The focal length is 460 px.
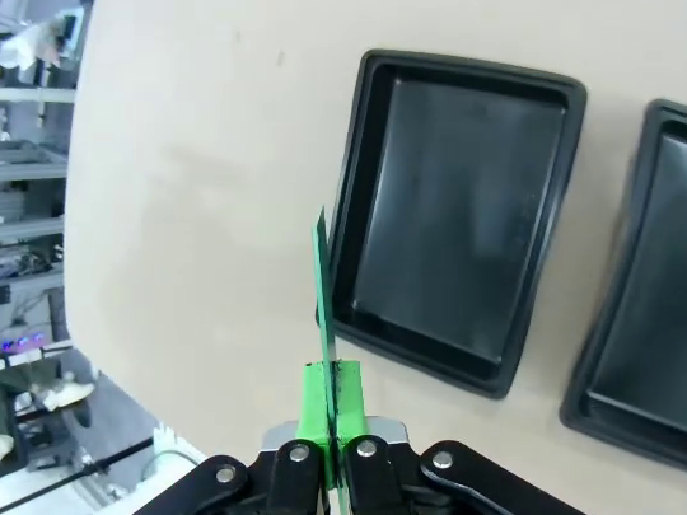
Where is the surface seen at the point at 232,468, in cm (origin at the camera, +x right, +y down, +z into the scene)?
(-2.5, 4.7, 9.5)

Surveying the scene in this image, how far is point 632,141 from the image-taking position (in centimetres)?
22.7

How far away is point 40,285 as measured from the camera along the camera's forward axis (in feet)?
6.38

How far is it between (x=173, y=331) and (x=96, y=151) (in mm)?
255

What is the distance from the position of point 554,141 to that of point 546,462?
0.21 m

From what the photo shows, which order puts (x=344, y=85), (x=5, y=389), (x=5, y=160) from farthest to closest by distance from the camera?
(x=5, y=389)
(x=5, y=160)
(x=344, y=85)

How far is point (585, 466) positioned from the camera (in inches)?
10.18

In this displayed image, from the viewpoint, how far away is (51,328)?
99.30 inches

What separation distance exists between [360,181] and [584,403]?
0.658 ft

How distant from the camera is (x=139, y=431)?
2190mm

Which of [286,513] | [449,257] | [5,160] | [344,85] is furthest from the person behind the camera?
[5,160]

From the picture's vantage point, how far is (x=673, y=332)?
0.22 meters

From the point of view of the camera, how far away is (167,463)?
737mm

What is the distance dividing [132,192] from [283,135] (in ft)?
0.73

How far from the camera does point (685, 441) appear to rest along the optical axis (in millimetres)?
210

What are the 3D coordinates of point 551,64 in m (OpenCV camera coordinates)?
(0.126, -0.120, 0.246)

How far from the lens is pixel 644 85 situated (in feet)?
0.71

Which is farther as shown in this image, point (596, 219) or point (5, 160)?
point (5, 160)

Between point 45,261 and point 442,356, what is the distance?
8.089 ft

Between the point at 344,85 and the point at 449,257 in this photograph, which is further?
the point at 344,85

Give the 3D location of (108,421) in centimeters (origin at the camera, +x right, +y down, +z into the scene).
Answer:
(-139.7, 95.6, 237.2)

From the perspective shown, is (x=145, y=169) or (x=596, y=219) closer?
(x=596, y=219)

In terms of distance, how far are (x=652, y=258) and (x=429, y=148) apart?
157 mm
